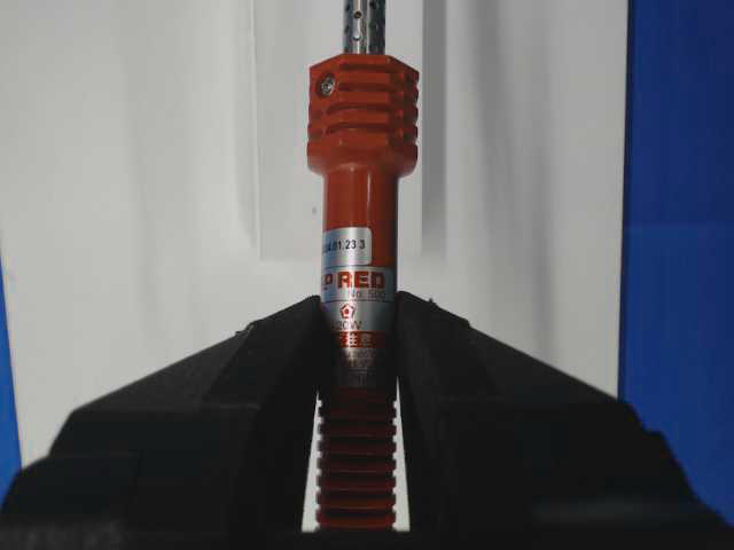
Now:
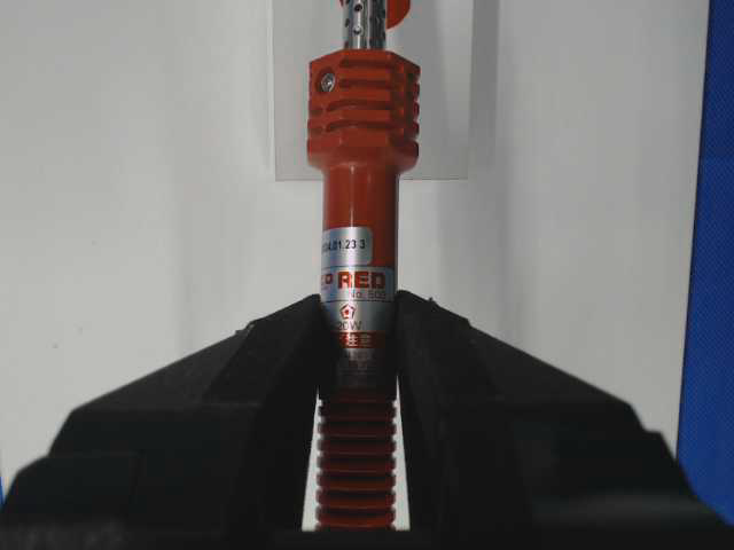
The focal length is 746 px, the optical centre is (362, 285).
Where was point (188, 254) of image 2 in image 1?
[188, 319]
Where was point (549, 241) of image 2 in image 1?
[496, 301]
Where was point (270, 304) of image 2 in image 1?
hidden
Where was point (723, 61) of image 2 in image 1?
[640, 146]
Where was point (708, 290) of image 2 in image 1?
[636, 339]
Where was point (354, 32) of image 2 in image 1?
moved
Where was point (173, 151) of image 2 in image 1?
[175, 234]
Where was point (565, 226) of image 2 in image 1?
[509, 288]
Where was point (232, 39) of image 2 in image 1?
[223, 141]
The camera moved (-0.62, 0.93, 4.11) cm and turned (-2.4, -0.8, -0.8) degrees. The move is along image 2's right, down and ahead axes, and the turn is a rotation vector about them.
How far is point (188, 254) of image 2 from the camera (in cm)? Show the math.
In image 1: (188, 319)
Lens distortion: small
With the camera's turn undone = (188, 319) rotated by (2.4, 0.8, 0.8) degrees = (199, 285)
Shift in y = 285 - 254 = 31 px
Pixels from centre = 285 - 285 = 0 px
Depth = (focal length * move down - pixels from centre * move ahead) / shift = (746 * 0.93 - 0 * 4.11) / 31 = (693.78 - 0) / 31 = 693.78 / 31 = 22.4 cm
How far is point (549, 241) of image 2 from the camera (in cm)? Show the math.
In image 1: (496, 301)
Lens distortion: small
With the camera's turn undone = (496, 301) rotated by (2.4, 0.8, 0.8) degrees = (507, 272)
Shift in x = 507 - 549 = -42 px
Pixels from centre = 507 - 362 = 145 px
Depth = (focal length * move right - pixels from centre * move ahead) / shift = (746 * (-0.62) - 145 * 4.11) / (-42) = (-462.52 - 595.95) / (-42) = -1058.47 / (-42) = 25.2 cm
